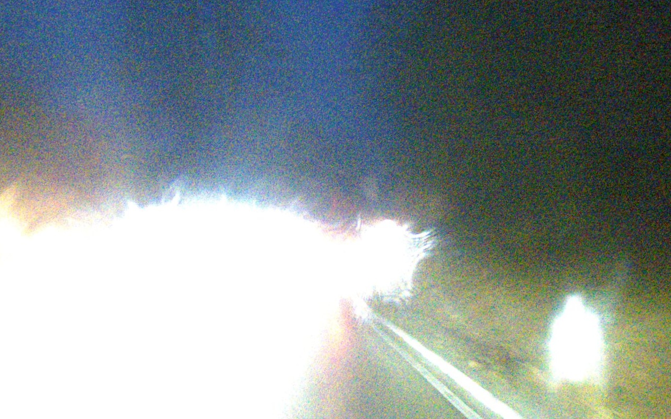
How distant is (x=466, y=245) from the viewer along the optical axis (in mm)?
31233

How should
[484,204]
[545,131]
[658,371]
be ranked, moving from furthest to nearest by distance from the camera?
[484,204]
[545,131]
[658,371]

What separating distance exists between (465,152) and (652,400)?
25539mm

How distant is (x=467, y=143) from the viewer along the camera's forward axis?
33232 mm

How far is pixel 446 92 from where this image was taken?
94.5 feet

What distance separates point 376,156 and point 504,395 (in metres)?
25.0

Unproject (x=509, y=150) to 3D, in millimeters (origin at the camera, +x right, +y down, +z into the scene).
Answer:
(6119, -1961, 30382)

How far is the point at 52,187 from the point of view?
34.9m

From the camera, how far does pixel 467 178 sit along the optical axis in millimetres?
33086

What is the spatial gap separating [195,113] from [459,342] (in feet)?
192

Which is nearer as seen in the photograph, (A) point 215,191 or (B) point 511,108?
(B) point 511,108

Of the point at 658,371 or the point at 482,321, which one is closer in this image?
the point at 658,371

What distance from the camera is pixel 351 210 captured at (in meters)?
33.4

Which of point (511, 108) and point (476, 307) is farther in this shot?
point (511, 108)

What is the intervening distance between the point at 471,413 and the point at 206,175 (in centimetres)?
6275

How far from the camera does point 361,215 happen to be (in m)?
33.4

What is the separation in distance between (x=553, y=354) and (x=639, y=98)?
1212cm

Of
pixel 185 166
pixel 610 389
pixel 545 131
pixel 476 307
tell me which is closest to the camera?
pixel 610 389

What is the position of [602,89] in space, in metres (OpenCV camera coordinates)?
(5.69, -2.43, 18.45)

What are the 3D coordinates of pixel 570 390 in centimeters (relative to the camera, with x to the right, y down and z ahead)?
(225, 165, 817)

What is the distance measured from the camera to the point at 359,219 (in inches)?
1313

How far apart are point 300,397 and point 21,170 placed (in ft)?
97.3

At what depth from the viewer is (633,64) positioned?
1671cm
